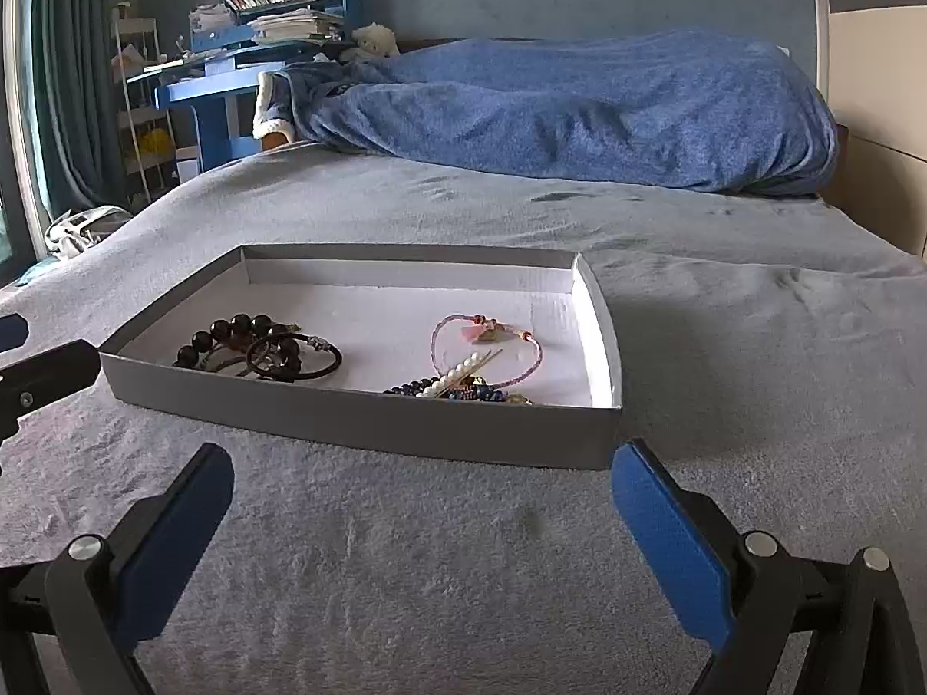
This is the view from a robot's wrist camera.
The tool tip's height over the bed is six centimetres.
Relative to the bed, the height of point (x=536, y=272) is two centimetres.
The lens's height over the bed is sixteen centimetres.
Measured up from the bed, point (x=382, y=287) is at zero centimetres.
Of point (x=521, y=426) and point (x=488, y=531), point (x=521, y=426) is higher.
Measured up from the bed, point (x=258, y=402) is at two centimetres.
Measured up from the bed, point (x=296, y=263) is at two centimetres.
